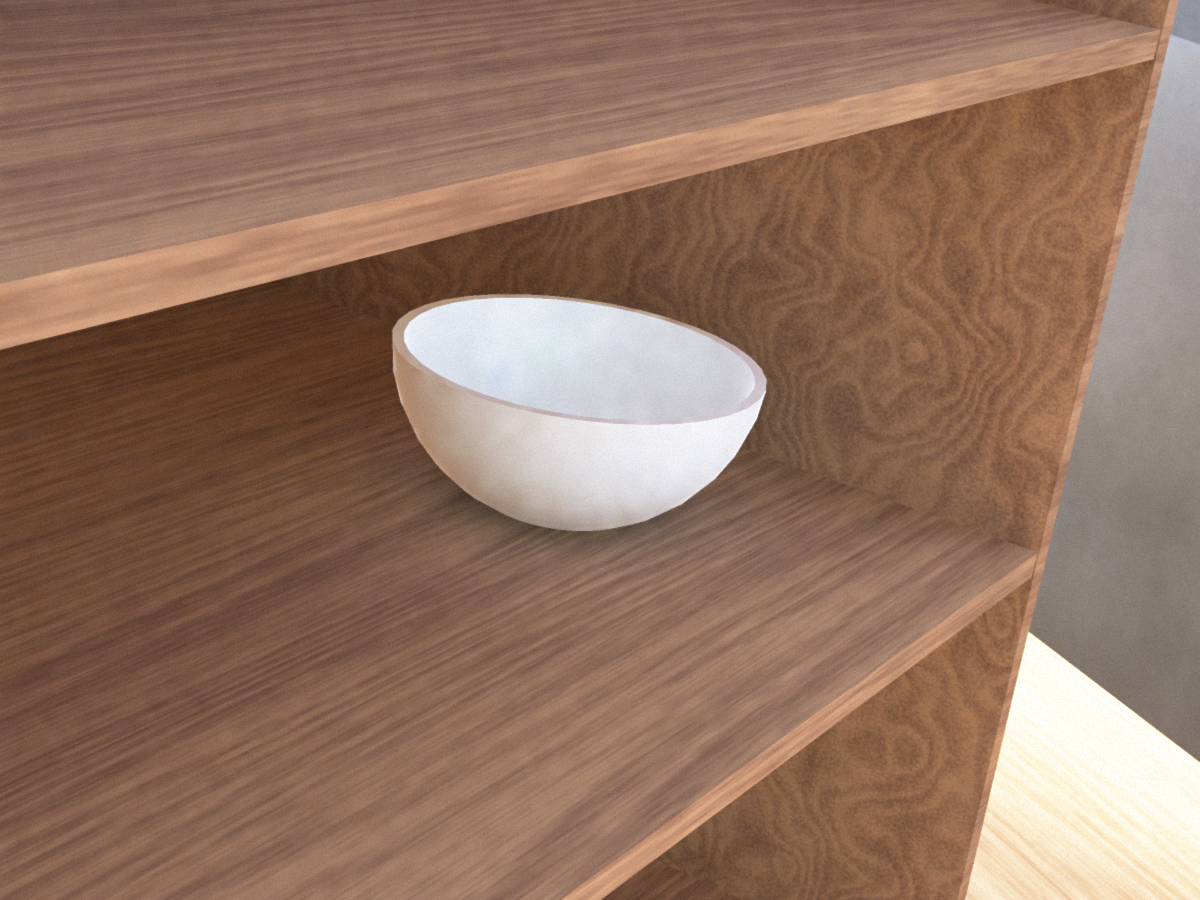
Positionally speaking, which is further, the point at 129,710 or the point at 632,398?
the point at 632,398

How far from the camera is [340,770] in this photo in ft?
1.329

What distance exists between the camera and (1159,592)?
3.239ft

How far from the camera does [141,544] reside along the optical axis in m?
0.486

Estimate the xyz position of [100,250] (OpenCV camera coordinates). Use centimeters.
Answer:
(-5.4, -2.2, 23.0)

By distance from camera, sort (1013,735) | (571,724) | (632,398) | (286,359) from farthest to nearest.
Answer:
1. (1013,735)
2. (286,359)
3. (632,398)
4. (571,724)

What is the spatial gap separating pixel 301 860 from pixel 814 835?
0.891ft

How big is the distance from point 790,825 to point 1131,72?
23.9 centimetres

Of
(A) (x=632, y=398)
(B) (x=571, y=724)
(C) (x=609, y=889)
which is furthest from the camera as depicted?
(A) (x=632, y=398)

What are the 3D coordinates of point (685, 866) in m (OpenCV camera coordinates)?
(0.026, 0.127, 0.646)

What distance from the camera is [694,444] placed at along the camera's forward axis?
50.2 cm

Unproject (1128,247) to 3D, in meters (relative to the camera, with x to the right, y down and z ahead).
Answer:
(0.248, -0.095, 0.997)

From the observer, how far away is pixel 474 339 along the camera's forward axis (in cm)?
56.5

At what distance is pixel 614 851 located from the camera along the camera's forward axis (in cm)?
39.2

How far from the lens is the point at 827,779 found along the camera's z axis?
0.610m

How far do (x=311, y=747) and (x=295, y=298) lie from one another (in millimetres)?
281

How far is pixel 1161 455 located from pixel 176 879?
0.706 meters

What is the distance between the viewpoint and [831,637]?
0.491 metres

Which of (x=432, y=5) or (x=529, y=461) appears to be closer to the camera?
(x=432, y=5)

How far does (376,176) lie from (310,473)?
269mm

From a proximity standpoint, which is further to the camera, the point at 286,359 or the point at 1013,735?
the point at 1013,735

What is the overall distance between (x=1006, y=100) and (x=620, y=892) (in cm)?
25.9

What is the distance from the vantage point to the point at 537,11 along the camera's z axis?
0.410 metres
